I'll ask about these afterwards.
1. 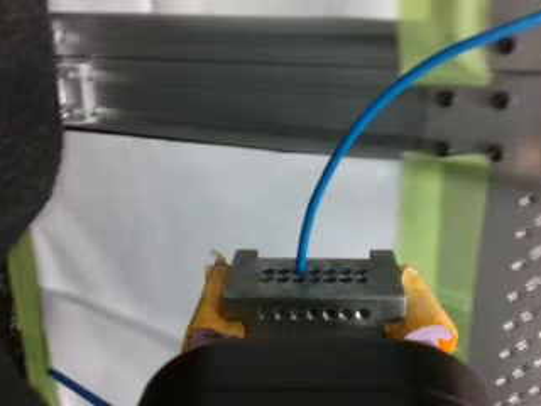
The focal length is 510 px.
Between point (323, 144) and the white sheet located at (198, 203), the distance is 0.12 metres.
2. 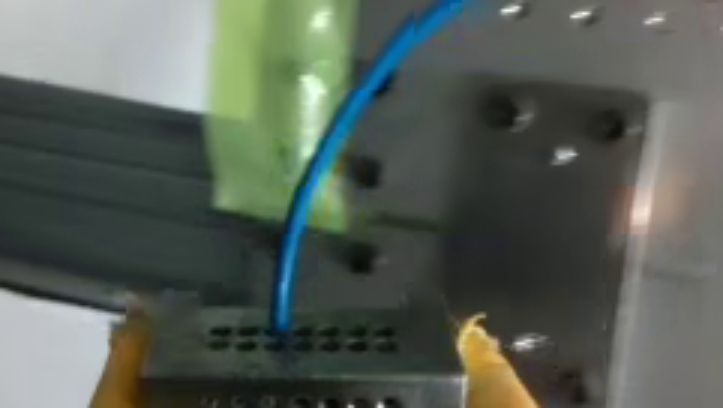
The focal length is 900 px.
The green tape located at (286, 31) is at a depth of 0.30 metres.
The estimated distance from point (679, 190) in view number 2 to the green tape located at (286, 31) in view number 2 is 0.13 metres.
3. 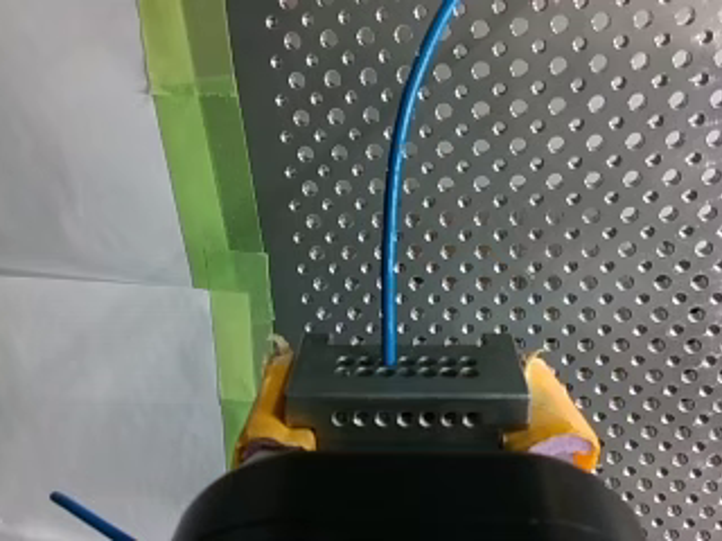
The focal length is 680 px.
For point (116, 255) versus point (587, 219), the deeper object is point (116, 255).
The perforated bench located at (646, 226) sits 0.37 metres from the camera.
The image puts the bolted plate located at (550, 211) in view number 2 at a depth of 0.28 metres.
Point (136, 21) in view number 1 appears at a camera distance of 0.40 metres.
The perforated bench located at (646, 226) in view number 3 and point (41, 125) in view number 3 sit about 0.36 metres from each other.
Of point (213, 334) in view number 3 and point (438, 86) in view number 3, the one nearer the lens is point (438, 86) in view number 3.
